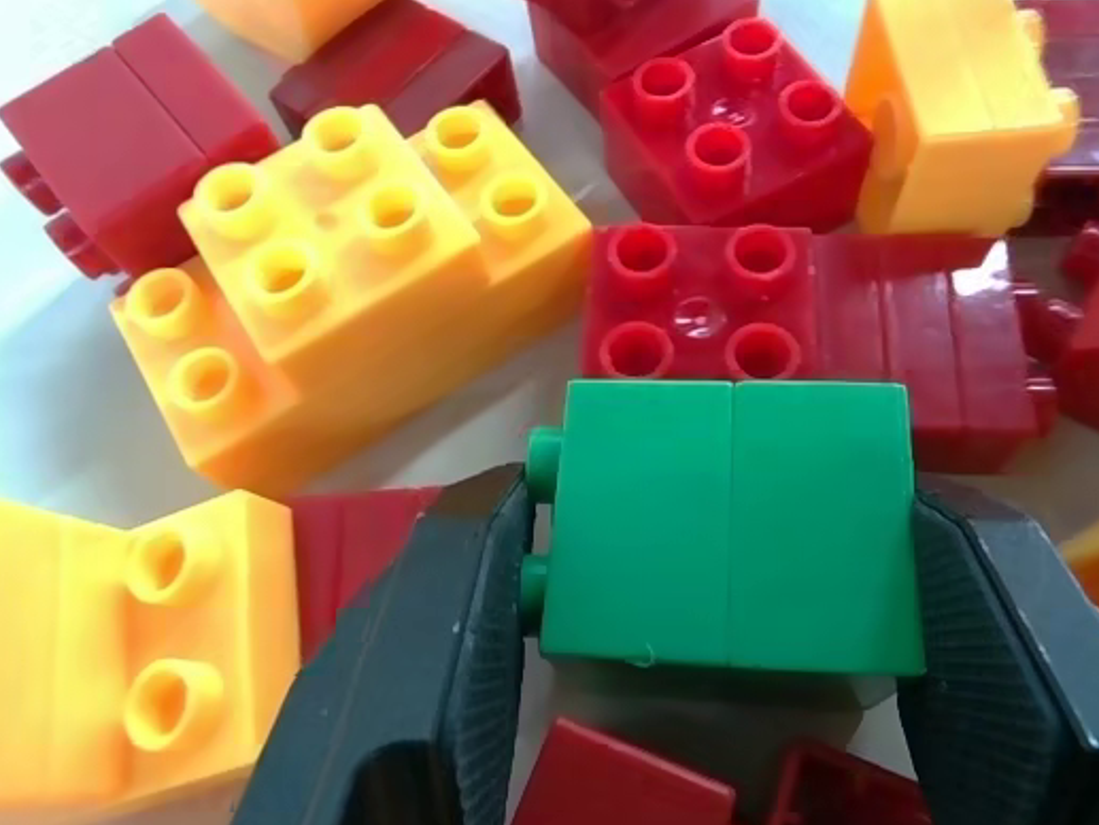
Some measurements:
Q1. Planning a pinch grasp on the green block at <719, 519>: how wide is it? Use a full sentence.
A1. The breadth of the green block at <719, 519> is about 3.9cm.

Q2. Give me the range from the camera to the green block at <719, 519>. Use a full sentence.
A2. The estimated depth of the green block at <719, 519> from the camera is 9.2cm.

